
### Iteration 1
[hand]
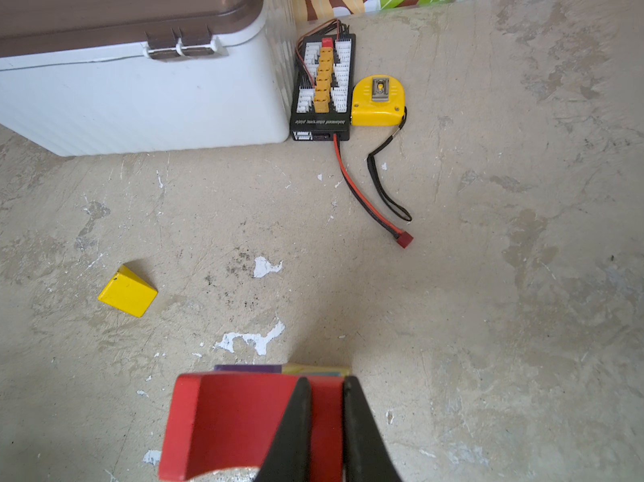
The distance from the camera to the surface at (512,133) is 0.289 m.

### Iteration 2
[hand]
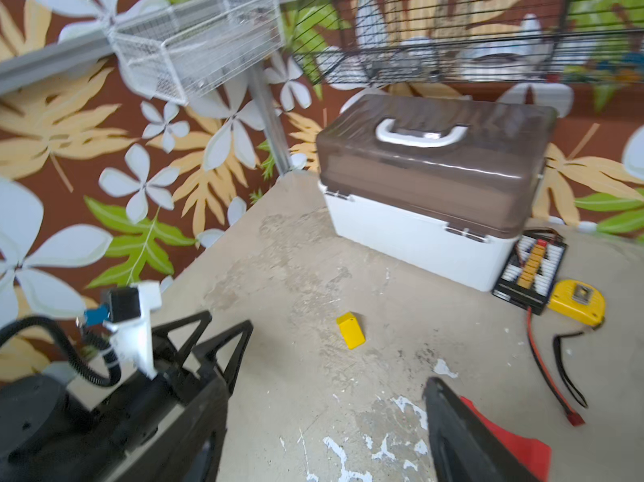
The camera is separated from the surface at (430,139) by 0.368 m.
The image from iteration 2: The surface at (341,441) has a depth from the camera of 0.355 m.
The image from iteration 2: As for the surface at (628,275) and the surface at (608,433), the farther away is the surface at (628,275).
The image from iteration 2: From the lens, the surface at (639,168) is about 0.404 m away.
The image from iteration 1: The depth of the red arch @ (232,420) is 0.094 m.
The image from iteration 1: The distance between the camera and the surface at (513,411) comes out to 0.217 m.
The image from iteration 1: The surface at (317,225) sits 0.286 m from the camera.
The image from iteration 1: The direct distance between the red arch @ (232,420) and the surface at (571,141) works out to 0.376 m.
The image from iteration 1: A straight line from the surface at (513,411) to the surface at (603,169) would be 0.236 m long.
